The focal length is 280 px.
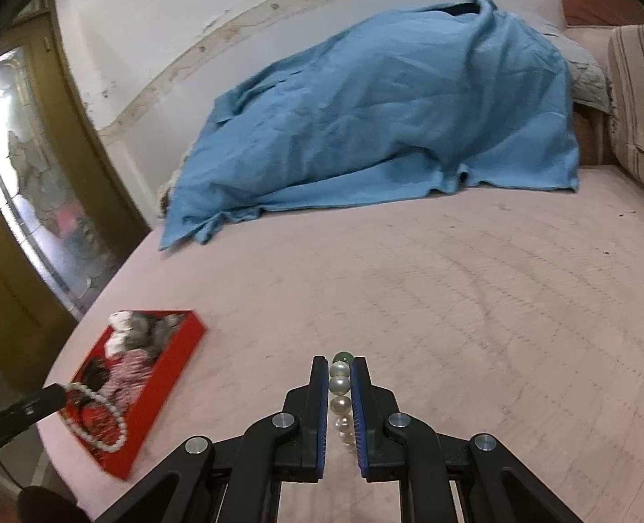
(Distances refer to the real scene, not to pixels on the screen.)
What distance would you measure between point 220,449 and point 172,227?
749 mm

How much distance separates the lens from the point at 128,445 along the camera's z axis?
19.8 centimetres

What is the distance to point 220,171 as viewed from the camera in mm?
611

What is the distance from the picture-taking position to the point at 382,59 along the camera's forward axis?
40.1 cm

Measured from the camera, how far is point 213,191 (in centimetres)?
63.7

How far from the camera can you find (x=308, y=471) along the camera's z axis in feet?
0.182

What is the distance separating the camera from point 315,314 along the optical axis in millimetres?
307

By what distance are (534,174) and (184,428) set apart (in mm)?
623

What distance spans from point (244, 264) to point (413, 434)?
1.395ft

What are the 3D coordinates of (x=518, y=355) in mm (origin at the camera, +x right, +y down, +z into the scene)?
(160, 73, 178)

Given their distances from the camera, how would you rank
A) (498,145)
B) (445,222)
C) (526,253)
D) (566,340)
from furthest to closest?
(498,145) > (445,222) > (526,253) > (566,340)

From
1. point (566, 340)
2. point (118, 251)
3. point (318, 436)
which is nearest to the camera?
point (318, 436)

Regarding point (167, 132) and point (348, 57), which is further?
point (167, 132)

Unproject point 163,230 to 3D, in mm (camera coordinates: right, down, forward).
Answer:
(-430, -93, 677)

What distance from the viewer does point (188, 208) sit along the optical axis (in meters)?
0.684

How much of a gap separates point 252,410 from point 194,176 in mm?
652

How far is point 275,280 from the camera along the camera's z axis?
385 millimetres

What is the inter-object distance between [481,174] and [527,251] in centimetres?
21.2

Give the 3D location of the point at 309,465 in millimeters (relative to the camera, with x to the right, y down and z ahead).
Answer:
(-4, 50, 56)

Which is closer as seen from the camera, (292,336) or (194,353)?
(292,336)

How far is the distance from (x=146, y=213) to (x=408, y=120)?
129.9cm

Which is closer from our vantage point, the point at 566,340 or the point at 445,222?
the point at 566,340

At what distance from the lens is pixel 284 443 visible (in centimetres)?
6.5
